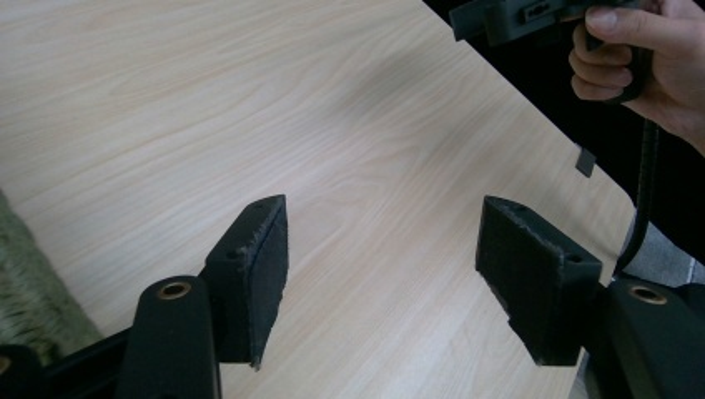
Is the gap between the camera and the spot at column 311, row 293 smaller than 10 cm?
No

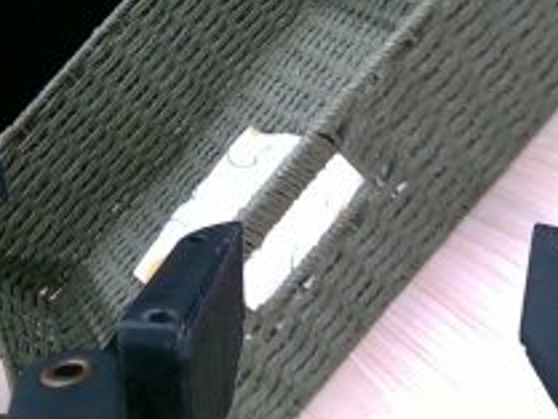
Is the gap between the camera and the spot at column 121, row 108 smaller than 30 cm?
No

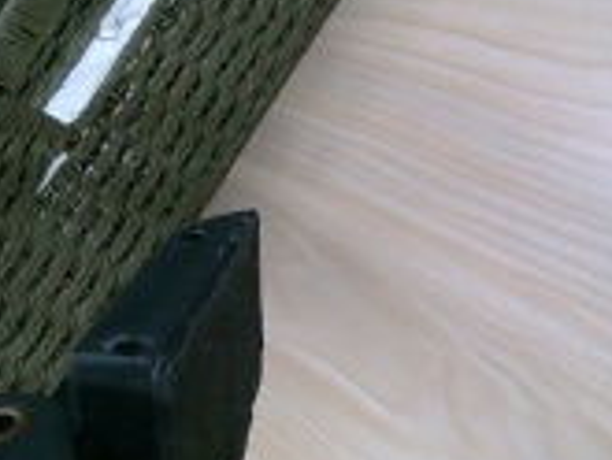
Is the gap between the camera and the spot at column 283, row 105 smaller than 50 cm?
Yes

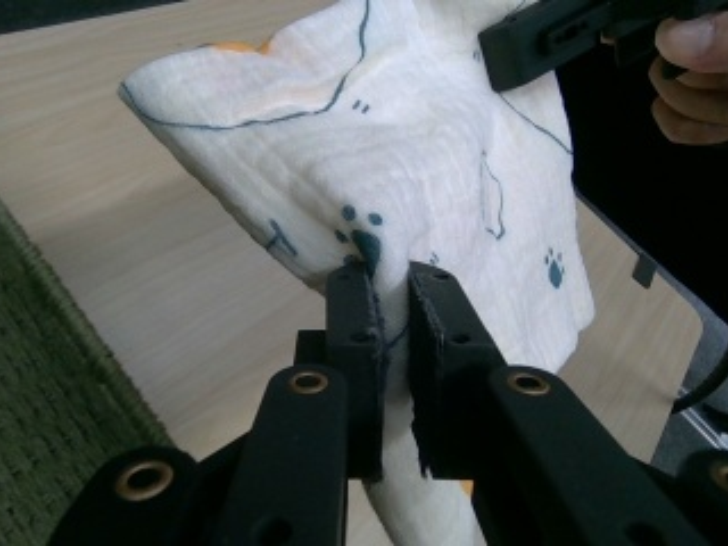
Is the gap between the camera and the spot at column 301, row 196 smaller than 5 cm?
No

